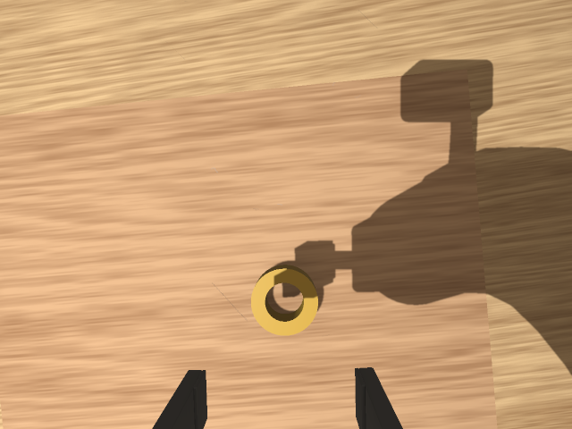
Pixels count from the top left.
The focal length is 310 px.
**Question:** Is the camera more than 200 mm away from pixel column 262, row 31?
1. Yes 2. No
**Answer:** 1. Yes

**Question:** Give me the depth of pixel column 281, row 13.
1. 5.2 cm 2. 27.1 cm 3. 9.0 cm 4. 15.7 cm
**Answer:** 2. 27.1 cm

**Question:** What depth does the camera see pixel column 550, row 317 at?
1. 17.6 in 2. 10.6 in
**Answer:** 2. 10.6 in

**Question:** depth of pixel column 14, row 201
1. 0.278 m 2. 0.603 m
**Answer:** 1. 0.278 m

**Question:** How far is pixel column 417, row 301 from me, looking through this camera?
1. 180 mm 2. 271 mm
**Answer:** 2. 271 mm

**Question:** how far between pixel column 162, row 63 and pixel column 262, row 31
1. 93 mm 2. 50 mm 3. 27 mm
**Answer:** 1. 93 mm

